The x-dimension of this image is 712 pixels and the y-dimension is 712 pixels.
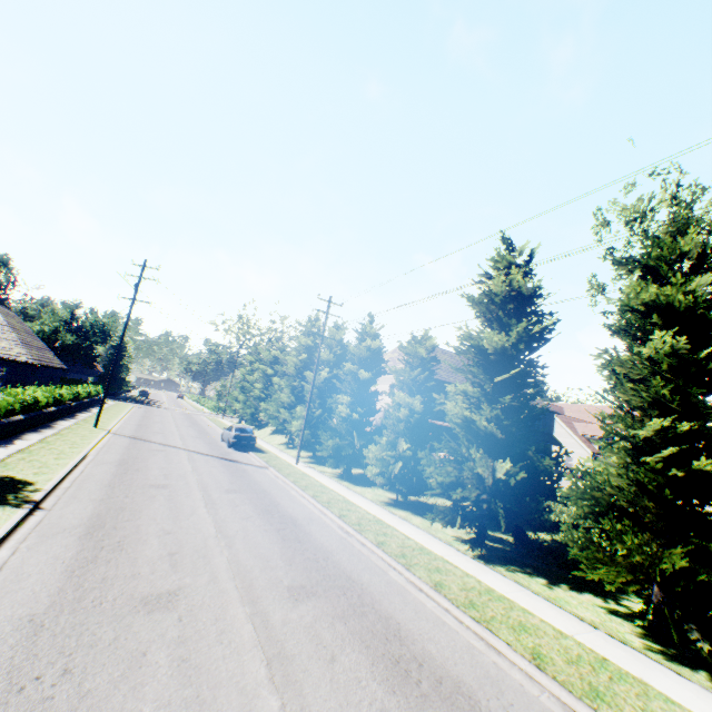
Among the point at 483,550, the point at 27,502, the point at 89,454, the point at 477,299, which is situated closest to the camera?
the point at 27,502

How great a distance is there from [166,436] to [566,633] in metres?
26.0

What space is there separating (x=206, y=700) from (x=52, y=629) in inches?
105

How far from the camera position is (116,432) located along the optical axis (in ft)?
78.7

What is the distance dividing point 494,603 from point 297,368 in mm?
25646

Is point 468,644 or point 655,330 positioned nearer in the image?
point 468,644

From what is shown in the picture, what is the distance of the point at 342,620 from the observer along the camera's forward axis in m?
6.81

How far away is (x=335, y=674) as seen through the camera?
17.5 feet

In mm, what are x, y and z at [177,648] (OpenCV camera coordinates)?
(-2649, 4332, 5281)

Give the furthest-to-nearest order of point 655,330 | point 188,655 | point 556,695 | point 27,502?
point 27,502, point 655,330, point 556,695, point 188,655

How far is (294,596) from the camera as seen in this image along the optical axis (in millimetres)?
7328

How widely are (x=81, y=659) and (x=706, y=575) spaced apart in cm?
1142

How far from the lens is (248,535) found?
33.3 ft

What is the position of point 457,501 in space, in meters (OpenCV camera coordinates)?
(4.10, 5.85, 14.35)

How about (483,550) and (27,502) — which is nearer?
(27,502)

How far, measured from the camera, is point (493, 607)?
8250 millimetres

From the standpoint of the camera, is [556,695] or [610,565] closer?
[556,695]

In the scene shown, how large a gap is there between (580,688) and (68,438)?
22.4m

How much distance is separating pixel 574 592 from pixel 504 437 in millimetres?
4718

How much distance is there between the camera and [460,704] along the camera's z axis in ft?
17.1

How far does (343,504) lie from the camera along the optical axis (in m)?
15.3

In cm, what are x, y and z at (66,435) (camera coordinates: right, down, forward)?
(-1554, 427, 1909)

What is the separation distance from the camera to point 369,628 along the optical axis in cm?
673
